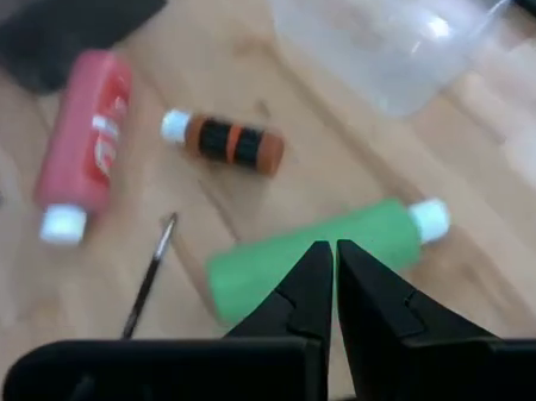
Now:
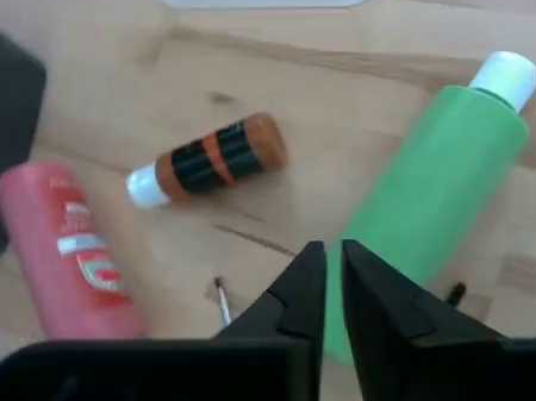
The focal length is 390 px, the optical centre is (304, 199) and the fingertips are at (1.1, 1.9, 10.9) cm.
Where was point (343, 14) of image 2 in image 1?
[372, 112]
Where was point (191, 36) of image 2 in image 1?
[273, 57]
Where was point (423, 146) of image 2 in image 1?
[357, 223]
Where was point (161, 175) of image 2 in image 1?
[190, 126]
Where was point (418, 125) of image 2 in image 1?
[363, 208]
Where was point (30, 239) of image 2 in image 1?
[78, 102]
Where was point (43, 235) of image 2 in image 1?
[88, 105]
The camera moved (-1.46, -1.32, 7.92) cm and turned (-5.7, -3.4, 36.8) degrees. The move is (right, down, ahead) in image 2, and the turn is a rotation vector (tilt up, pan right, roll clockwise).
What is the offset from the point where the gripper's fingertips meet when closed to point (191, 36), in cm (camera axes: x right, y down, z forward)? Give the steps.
In image 1: (273, 57)
Lens distortion: small
With the camera's turn undone = (273, 57) rotated by (5.7, 3.4, -36.8) degrees = (201, 57)
Parallax in y = 57 - 36 = 21 px
Pixels from centre = 57 - 199 = -142 px
Depth = (focal length * move down - pixels from centre * move ahead) / parallax = (390 * (-1.32) - (-142) * 7.92) / 21 = (-514.8 - (-1124.64)) / 21 = 609.84 / 21 = 29.0 cm
Right of the camera: about -8.6 cm
Down from the camera: about -12.3 cm
Offset = (right, down, depth) - fingertips = (-8.6, -12.3, 29.0) - (1.1, 1.9, 10.9) = (-9.7, -14.2, 18.1) cm
Between the fingers? no
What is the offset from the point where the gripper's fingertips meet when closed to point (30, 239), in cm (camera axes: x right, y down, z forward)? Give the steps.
In image 1: (78, 102)
Lens distortion: small
With the camera's turn undone = (78, 102) rotated by (5.7, 3.4, -36.8) degrees = (80, 213)
Parallax in x = 80 - 30 = 50 px
Pixels from centre = 80 - 304 = -224 px
Depth = (focal length * move right - pixels from centre * move ahead) / parallax = (390 * (-1.46) - (-224) * 7.92) / 50 = (-569.4 - (-1774.08)) / 50 = 1204.68 / 50 = 24.1 cm
Right of the camera: about -17.2 cm
Down from the camera: about 2.5 cm
Offset = (right, down, depth) - fingertips = (-17.2, 2.5, 24.1) - (1.1, 1.9, 10.9) = (-18.3, 0.6, 13.2) cm
Between the fingers? no
